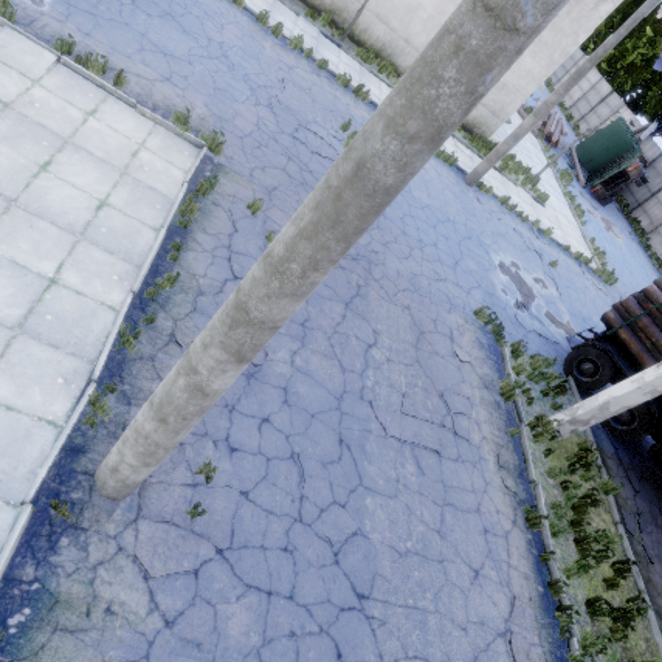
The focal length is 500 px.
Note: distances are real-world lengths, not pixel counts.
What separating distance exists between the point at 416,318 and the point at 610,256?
1982 cm

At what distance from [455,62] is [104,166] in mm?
7980

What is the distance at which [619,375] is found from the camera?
1477 cm

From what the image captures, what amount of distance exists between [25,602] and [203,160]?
8576mm

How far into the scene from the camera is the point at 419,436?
9.48 meters

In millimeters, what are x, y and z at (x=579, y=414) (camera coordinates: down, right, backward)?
(1981, 5730, -11904)

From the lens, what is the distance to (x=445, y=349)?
470 inches

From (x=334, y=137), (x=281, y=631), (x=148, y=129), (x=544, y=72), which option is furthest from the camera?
(x=544, y=72)

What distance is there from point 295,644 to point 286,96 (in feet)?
44.7

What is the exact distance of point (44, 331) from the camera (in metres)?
6.22

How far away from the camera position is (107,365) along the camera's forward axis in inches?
255

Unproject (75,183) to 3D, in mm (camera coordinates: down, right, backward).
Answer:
(-2395, -4204, -7949)

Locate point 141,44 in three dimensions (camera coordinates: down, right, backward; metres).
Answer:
(-6.67, -4.45, -11.59)

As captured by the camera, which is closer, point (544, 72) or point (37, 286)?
point (37, 286)

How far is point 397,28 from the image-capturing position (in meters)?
21.2

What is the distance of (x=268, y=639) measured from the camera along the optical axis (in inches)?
226

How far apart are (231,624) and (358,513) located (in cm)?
264

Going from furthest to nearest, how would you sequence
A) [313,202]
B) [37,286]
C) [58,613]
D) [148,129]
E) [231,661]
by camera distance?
[148,129]
[37,286]
[231,661]
[58,613]
[313,202]

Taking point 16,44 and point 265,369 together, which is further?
point 16,44

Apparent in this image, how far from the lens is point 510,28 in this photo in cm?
212

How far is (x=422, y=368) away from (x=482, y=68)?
8997 mm

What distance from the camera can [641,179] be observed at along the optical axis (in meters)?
31.6

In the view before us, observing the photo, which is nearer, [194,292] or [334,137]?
[194,292]
